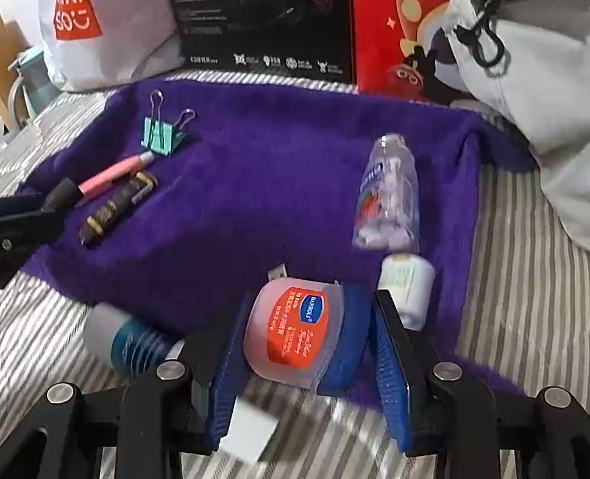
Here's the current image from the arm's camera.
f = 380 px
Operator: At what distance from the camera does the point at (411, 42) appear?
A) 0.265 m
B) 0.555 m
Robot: A) 0.265 m
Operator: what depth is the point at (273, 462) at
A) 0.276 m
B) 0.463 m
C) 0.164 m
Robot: C) 0.164 m
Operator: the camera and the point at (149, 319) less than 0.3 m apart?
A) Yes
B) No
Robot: A) Yes
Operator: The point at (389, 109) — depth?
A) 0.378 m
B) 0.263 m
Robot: B) 0.263 m
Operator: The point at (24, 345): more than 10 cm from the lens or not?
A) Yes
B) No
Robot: A) Yes
